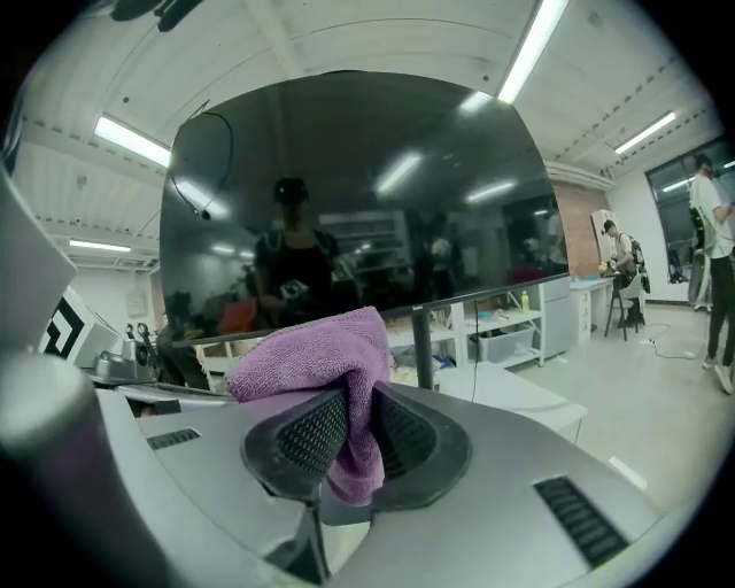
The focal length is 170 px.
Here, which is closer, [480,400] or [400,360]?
[480,400]

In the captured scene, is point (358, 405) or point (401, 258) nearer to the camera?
point (358, 405)

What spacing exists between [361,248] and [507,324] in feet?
5.572

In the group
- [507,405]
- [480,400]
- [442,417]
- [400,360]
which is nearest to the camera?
[442,417]

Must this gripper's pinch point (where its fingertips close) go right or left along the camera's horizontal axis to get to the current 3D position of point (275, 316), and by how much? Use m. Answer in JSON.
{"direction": "left", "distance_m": 0.173}

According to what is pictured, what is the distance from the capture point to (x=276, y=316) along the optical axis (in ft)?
1.067

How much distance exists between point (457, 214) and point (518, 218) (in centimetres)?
19.9

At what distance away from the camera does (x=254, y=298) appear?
1.049ft

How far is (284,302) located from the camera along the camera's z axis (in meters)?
0.324

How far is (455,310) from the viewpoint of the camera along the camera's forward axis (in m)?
1.381

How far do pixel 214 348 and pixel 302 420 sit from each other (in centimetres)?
361.5

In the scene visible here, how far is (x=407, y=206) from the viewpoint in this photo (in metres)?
0.324

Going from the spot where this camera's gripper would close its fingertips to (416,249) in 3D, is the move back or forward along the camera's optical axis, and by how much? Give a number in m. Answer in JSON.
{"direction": "forward", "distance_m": 0.225}

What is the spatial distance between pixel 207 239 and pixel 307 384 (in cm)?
41.8

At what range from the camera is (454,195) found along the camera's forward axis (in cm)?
32.9

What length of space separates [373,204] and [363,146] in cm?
14.6

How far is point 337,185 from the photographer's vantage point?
31.2 centimetres

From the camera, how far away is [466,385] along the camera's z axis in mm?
1018

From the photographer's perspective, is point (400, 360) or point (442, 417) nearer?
point (442, 417)

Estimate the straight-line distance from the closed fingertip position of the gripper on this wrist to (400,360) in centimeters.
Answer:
185.7

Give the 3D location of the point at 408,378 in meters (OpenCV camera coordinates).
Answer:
(0.407, 0.776, 1.513)

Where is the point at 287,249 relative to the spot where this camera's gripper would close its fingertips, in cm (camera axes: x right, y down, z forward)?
(-14.3, -14.2, 21.0)

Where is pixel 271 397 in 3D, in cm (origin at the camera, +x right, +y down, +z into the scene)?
(-5.1, 5.6, 8.0)

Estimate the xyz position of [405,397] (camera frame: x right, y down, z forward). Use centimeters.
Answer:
(2.1, 5.3, 8.2)

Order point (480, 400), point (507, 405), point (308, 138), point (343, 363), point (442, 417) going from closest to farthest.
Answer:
point (442, 417) < point (343, 363) < point (308, 138) < point (507, 405) < point (480, 400)

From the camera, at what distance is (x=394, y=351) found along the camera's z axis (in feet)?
6.635

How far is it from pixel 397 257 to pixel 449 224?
0.455 feet
